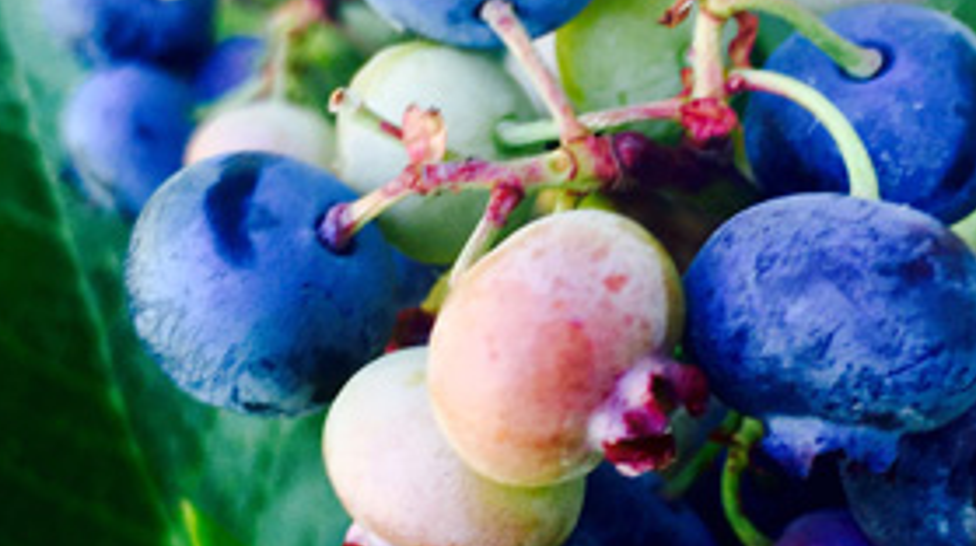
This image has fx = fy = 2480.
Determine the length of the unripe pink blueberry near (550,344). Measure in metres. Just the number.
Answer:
0.013
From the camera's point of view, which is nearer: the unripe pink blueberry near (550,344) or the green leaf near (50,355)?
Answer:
unripe pink blueberry
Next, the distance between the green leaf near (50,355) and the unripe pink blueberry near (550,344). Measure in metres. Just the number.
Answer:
0.062
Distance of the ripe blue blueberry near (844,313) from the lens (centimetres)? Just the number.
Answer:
10.9
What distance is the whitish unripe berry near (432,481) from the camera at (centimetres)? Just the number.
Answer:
11.6
